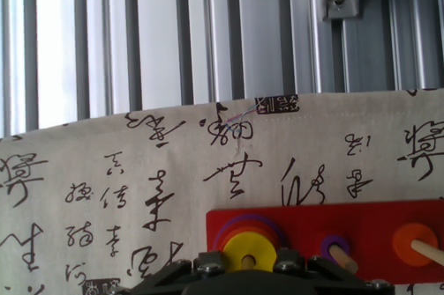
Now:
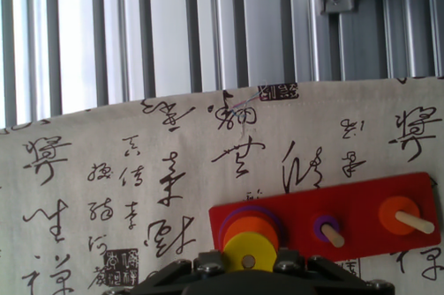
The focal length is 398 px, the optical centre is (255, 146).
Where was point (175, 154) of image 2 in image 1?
[162, 173]
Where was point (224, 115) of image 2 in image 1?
[218, 130]
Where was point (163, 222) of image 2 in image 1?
[149, 249]
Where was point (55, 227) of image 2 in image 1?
[28, 254]
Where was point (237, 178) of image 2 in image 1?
[231, 199]
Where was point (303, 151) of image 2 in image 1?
[304, 168]
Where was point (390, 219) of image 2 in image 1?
[405, 248]
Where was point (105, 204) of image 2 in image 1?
[84, 229]
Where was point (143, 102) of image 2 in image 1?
[127, 116]
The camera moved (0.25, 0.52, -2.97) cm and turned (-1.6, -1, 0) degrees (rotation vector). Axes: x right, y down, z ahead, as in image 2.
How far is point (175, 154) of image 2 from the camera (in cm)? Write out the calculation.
In image 1: (162, 173)
Lens distortion: small
With the camera's turn undone = (162, 173) rotated by (1.6, 1, 0) degrees = (169, 162)
Disparity in y = 162 - 154 = 8 px, too small to triangulate
Estimated depth ~ 33.6 cm
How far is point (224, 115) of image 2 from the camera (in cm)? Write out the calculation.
In image 1: (218, 130)
Lens distortion: small
With the camera's turn undone = (218, 130) rotated by (1.6, 1, 0) degrees = (225, 119)
Disparity in y = 119 - 115 = 4 px, too small to triangulate
Estimated depth ~ 33.2 cm
